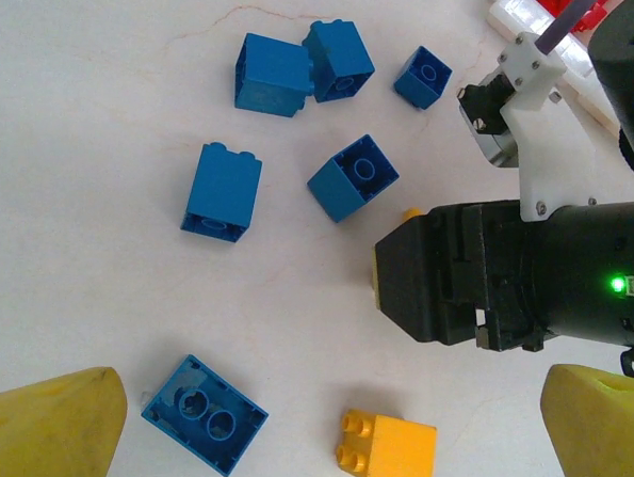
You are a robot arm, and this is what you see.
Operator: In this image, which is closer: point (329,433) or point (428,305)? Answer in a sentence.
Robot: Point (428,305) is closer to the camera.
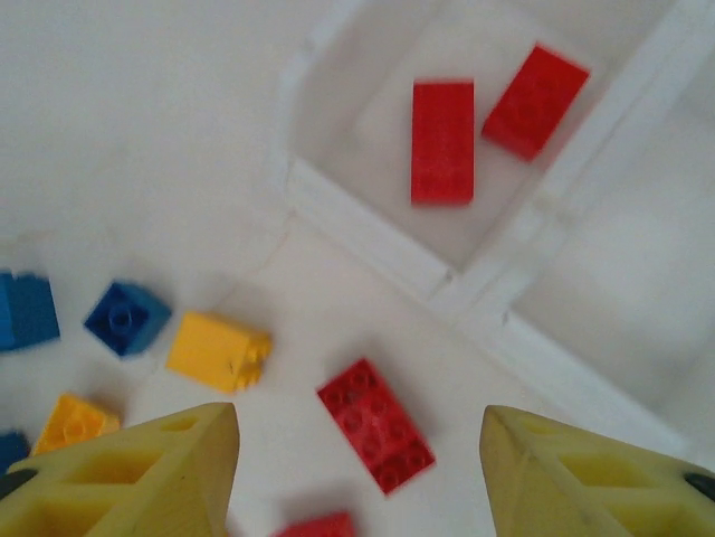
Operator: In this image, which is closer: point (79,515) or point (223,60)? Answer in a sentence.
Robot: Point (79,515) is closer to the camera.
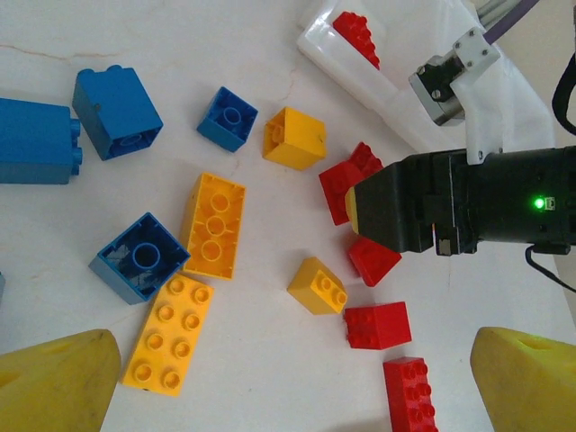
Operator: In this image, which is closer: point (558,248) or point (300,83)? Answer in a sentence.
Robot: Point (558,248) is closer to the camera.
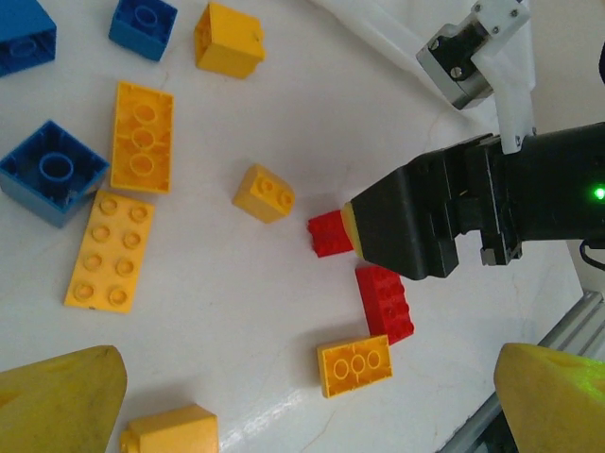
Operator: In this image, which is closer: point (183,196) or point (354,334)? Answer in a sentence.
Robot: Point (183,196) is closer to the camera.
